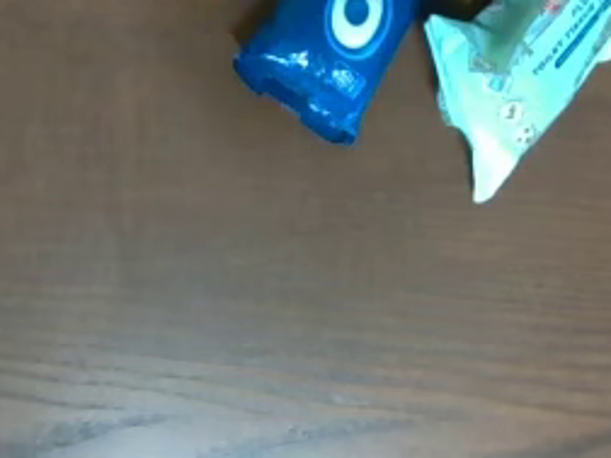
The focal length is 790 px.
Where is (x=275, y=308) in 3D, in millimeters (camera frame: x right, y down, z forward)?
(-13, 35, 349)

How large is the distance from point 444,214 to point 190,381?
0.443ft

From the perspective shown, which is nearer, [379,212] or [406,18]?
[406,18]

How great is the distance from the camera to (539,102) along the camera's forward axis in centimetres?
32.5

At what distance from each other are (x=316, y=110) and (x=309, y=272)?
72 mm

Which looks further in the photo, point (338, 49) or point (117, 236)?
point (117, 236)

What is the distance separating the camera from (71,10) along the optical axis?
0.34m

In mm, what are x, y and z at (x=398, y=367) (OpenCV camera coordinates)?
(43, 62, 353)

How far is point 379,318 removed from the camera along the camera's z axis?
1.156 ft

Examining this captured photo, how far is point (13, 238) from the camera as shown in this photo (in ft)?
1.12

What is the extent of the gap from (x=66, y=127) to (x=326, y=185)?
0.11m

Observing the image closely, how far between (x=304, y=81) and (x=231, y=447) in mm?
161

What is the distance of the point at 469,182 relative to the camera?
35.6cm

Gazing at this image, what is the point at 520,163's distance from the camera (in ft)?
1.18

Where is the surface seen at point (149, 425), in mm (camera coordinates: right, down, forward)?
(-67, 85, 344)

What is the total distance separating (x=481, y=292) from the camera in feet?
1.17

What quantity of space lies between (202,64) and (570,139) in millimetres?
171

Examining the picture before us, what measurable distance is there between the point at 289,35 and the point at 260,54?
0.046 feet

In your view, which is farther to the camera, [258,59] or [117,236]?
[117,236]

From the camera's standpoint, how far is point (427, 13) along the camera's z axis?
35.6 centimetres

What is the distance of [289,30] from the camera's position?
1.050 feet
